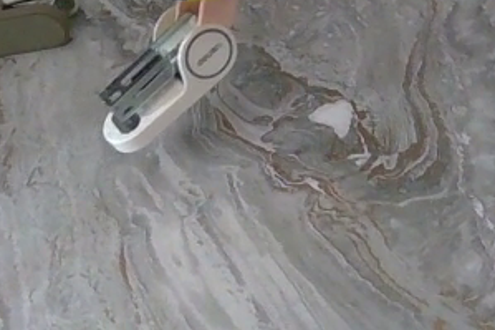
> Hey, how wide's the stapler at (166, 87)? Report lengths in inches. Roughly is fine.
~1 in
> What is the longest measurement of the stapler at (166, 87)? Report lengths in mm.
~79 mm
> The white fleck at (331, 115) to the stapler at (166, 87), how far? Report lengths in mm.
~79 mm
